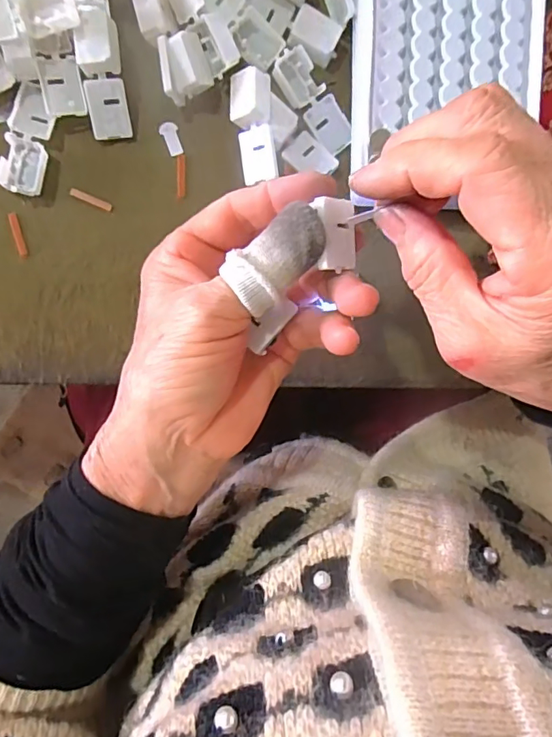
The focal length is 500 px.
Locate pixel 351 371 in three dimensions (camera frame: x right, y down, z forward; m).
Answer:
(0.044, 0.002, 0.288)

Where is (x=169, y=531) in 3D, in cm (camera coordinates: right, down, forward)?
(-4.9, 7.5, 22.9)

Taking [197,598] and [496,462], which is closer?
[197,598]

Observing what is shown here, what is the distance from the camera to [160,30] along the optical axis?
0.24 m

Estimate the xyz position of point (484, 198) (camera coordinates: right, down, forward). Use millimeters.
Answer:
(59, -48, 139)

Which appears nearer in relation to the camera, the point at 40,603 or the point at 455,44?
the point at 40,603

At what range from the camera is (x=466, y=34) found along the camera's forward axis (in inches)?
9.78

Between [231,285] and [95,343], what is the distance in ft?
0.38

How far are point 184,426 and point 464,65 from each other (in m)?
0.23

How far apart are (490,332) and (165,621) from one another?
0.24 m

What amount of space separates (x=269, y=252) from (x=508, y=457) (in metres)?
0.28

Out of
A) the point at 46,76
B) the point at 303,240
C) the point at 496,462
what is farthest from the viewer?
the point at 496,462

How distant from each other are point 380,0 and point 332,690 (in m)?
0.30

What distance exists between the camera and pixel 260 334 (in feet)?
0.69

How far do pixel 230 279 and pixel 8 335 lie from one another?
0.480ft

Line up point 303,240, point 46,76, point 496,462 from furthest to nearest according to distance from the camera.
1. point 496,462
2. point 46,76
3. point 303,240

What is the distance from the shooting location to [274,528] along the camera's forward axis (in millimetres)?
286

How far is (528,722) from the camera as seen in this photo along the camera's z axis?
14.3cm

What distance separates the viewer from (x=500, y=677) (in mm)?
154

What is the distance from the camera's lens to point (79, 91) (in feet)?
0.82

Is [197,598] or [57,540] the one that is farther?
[197,598]

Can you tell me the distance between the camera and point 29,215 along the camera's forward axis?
25.8 centimetres

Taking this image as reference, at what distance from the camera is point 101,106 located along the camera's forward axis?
0.25m
